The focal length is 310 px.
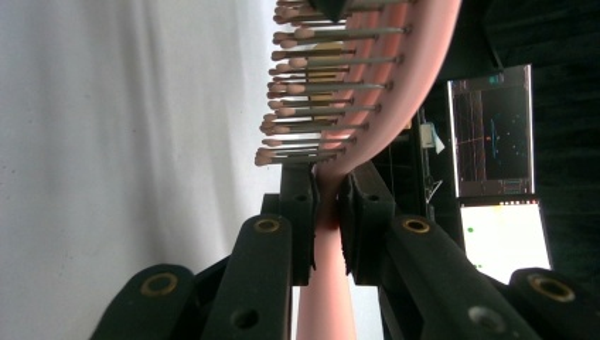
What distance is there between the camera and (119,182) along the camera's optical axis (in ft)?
0.311

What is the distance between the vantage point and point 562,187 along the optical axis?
1.685 metres

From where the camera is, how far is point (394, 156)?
1.698 m

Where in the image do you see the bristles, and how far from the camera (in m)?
[312,91], 0.086 m

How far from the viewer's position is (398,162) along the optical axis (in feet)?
5.573

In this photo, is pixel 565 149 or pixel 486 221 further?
pixel 565 149

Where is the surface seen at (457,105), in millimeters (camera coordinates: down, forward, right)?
(-319, 1522, 788)

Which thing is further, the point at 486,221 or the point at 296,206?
the point at 486,221

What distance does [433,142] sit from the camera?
50.45 inches

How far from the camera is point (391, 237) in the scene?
7.1cm

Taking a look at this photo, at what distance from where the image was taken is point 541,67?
1.680m

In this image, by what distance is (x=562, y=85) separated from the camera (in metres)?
1.656

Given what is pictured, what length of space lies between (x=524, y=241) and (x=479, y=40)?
101.5cm

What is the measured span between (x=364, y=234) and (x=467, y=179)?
66.87 inches

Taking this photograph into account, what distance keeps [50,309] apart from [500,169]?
1767 mm

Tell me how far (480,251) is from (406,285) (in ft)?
5.864

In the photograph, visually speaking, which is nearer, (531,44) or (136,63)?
(136,63)

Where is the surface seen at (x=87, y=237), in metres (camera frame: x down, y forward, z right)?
(0.019, 0.084, -0.059)
